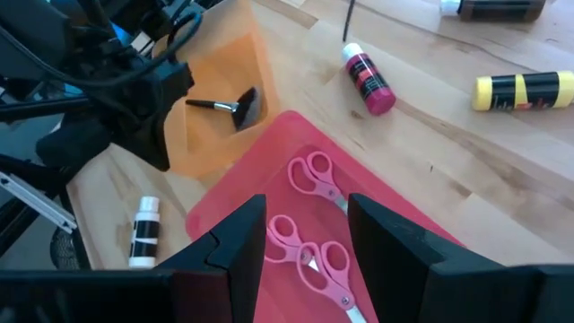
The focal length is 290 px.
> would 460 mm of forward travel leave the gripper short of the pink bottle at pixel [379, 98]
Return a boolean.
False
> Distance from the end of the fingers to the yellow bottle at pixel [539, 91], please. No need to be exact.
287 mm
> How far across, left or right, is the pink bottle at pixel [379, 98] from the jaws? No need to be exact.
95 mm to the right
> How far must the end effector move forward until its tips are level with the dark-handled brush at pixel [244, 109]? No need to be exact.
329 mm
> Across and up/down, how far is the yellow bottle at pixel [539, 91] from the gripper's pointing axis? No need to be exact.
224 mm to the right, 21 mm up
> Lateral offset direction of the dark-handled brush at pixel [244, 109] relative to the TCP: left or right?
Left
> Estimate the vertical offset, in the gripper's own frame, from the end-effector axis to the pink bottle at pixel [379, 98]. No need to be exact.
5 mm up
